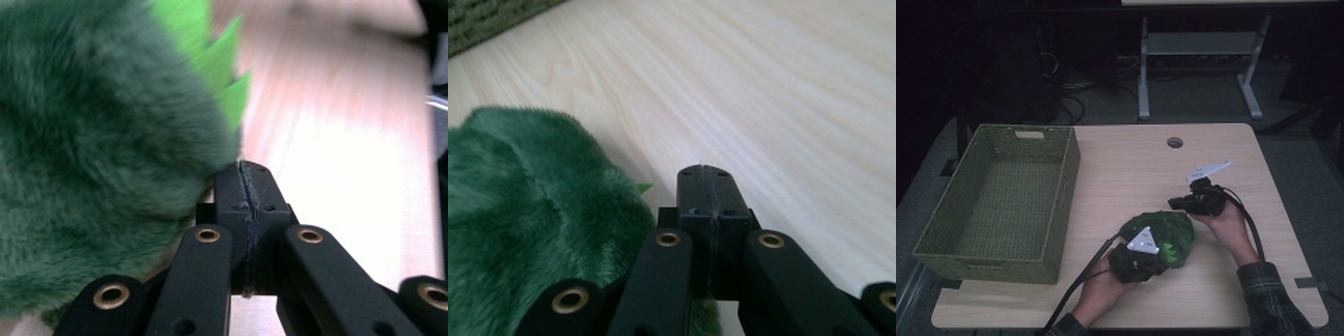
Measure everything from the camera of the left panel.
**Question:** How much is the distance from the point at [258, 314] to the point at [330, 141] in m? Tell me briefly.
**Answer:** Close to 0.101 metres.

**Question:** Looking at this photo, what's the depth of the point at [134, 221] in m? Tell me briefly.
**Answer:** 0.098 metres, roughly.

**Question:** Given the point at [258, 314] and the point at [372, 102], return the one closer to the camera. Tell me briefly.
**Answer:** Looks like the point at [258, 314].

